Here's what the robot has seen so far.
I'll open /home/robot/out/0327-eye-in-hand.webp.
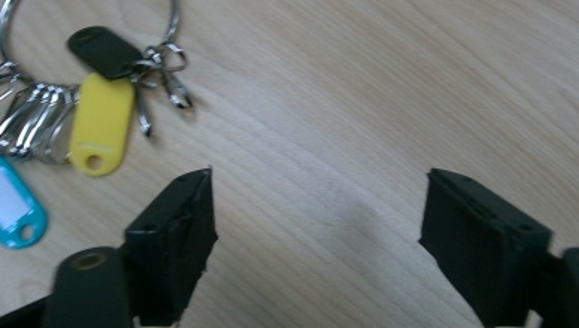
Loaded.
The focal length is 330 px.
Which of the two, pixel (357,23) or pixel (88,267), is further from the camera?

Pixel (357,23).

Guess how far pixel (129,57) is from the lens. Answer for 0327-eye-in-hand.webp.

0.149 m.

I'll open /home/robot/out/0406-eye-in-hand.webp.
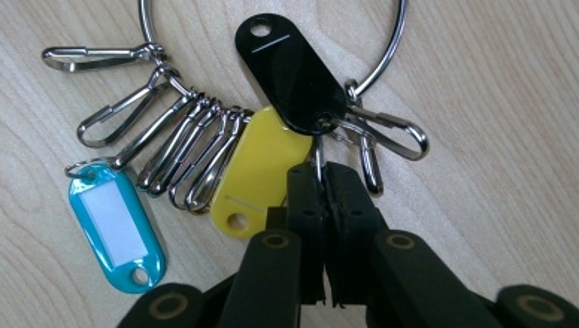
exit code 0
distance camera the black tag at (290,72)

0.103 m.

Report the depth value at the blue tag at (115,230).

0.110 m.

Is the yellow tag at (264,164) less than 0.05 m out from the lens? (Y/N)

N.

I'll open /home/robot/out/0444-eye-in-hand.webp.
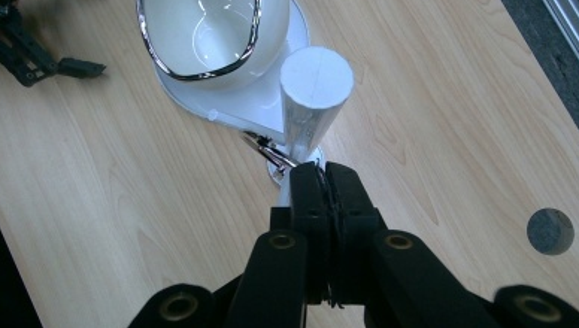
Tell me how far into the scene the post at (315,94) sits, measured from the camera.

0.083 m.

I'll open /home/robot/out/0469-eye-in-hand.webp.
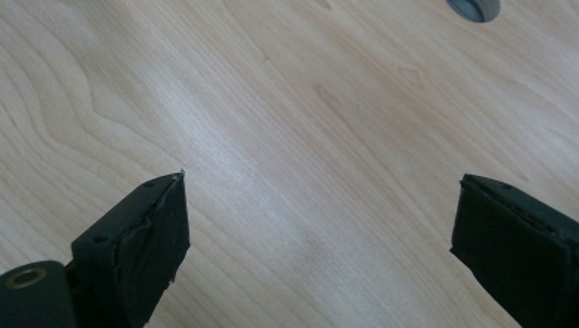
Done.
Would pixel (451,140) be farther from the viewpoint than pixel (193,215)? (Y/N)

Y.

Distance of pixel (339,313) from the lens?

0.171 m.

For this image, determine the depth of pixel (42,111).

0.172 m.

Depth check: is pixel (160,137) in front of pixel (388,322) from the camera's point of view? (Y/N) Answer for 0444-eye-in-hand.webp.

N.

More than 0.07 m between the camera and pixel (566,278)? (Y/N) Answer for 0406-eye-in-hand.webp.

Y.

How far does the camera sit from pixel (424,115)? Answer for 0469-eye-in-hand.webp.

0.216 m.

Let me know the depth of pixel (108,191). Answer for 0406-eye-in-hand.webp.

0.109 m.

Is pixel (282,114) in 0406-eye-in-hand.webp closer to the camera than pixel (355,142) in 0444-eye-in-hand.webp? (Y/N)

Y.

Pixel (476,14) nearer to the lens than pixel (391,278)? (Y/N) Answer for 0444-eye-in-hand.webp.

N.

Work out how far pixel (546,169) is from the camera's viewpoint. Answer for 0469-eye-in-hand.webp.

0.223 m.

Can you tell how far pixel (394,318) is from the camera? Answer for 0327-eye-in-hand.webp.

0.139 m.

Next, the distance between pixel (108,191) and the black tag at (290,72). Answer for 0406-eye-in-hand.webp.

0.072 m.

